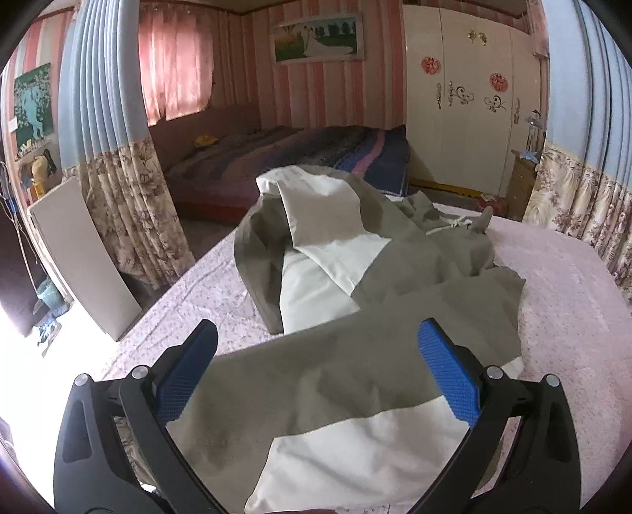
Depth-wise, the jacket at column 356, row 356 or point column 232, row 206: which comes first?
jacket at column 356, row 356
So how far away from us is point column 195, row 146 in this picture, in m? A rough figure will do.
2.3
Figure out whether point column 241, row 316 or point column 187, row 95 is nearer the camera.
point column 241, row 316
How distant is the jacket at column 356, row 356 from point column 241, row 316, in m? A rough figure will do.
0.2
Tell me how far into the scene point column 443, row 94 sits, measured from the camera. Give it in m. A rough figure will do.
1.9
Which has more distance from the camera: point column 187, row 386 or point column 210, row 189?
point column 210, row 189
